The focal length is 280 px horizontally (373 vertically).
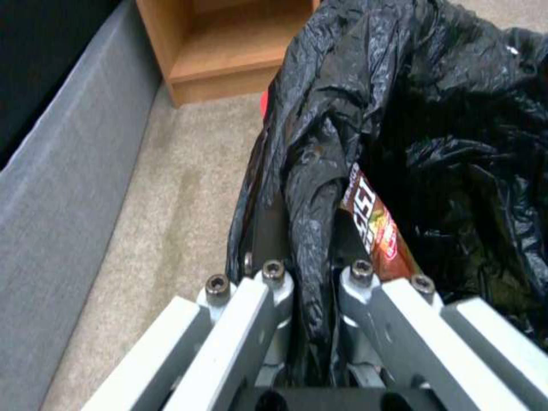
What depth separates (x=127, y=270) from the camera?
0.507 m

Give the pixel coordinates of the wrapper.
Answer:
(379, 231)

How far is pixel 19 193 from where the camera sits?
15.33 inches

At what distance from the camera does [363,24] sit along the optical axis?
0.433 ft

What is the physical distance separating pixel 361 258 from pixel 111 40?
2.313 ft

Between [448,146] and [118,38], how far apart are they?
70.6 centimetres

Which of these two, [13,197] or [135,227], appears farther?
[135,227]

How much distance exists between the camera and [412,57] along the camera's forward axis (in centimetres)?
14.6

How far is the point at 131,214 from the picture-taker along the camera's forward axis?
576mm

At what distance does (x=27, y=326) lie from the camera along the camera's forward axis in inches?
15.19

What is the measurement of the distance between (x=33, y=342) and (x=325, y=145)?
19.08 inches

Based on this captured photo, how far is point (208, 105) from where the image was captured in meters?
0.741

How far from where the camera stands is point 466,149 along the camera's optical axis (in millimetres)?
172

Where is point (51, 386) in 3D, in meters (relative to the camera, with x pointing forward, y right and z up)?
(0.416, -0.336, -0.202)

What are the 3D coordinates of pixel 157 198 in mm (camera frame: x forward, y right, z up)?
(590, -247, 12)

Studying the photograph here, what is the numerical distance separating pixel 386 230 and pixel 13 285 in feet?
1.541

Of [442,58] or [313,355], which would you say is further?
[442,58]
